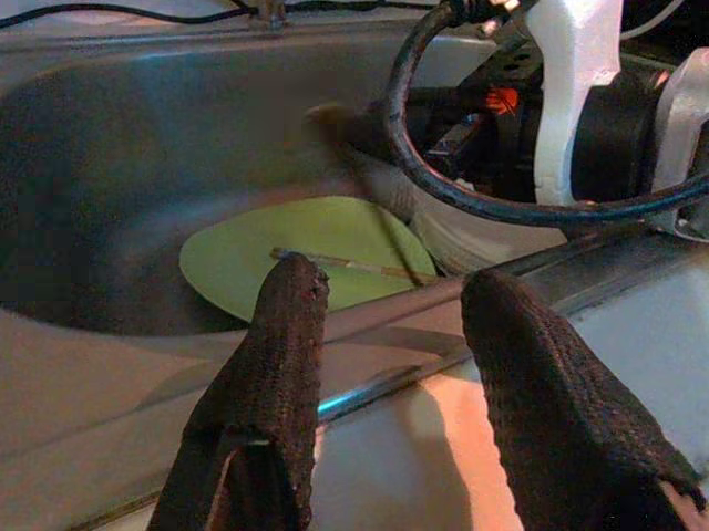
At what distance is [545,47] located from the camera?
139 millimetres

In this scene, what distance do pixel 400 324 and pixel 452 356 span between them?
1.8 cm

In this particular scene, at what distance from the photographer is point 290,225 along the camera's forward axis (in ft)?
1.529

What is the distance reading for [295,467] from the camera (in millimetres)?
63

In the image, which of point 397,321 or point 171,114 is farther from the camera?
point 171,114

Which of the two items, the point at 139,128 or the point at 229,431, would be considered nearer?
the point at 229,431

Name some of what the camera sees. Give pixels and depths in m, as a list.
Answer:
- thin utensil (355, 267): 0.429 m

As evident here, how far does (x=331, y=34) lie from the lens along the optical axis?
0.444 metres

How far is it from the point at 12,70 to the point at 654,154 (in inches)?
15.64

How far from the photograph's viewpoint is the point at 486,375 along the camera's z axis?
9.0 cm

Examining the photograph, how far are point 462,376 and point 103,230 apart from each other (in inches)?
13.92

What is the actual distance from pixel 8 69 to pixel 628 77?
388 millimetres

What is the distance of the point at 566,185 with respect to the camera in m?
0.146

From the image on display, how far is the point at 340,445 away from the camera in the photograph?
10.5 centimetres

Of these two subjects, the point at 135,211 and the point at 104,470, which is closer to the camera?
the point at 104,470

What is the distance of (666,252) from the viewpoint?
162 mm

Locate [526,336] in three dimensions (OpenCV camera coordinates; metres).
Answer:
(0.028, 0.011, 0.075)

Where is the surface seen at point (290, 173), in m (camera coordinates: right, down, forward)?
(-0.072, -0.107, 0.494)
